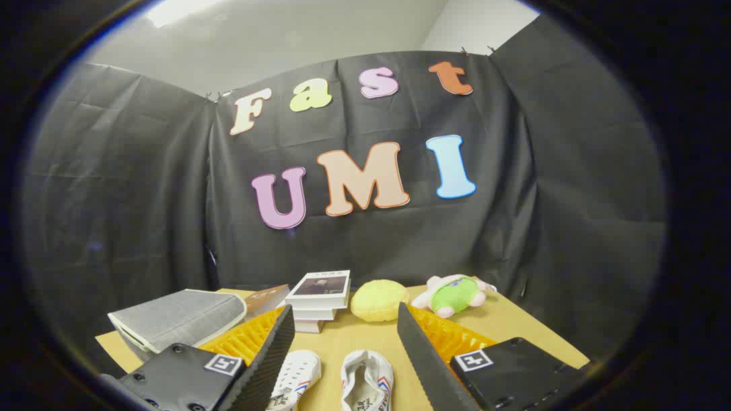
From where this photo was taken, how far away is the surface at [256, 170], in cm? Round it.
Close to 114 cm.
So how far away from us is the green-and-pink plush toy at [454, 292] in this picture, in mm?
Roughly 477 mm.
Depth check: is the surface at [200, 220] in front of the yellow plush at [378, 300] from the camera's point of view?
no
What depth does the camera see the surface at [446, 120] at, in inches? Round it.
Close to 40 in.
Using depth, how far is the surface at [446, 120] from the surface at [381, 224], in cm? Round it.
They're about 70 cm apart.
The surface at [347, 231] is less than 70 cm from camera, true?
no
